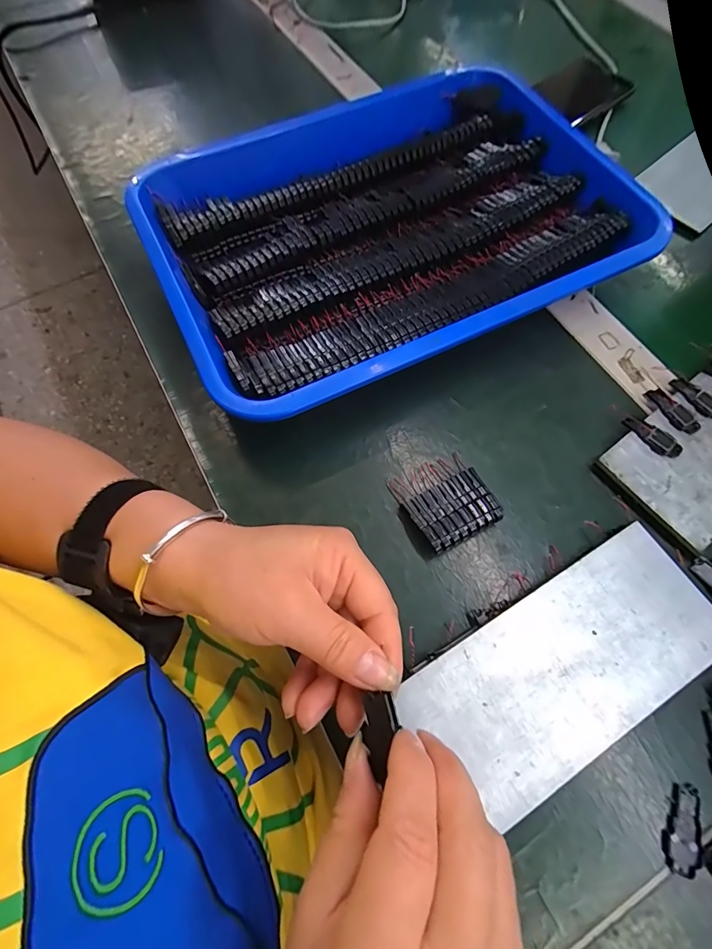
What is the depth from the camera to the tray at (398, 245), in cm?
33.9
